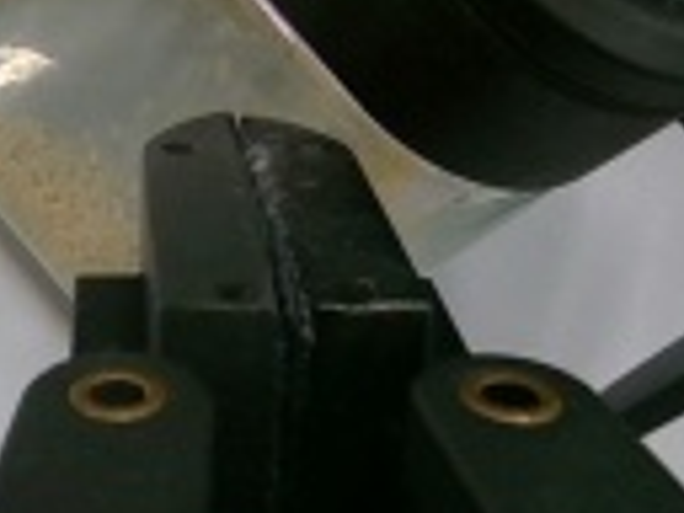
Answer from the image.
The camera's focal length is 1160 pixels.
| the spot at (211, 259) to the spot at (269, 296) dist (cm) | 0.7 |
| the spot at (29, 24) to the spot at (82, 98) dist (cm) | 1.0 |
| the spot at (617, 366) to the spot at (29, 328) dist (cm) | 9.7 |
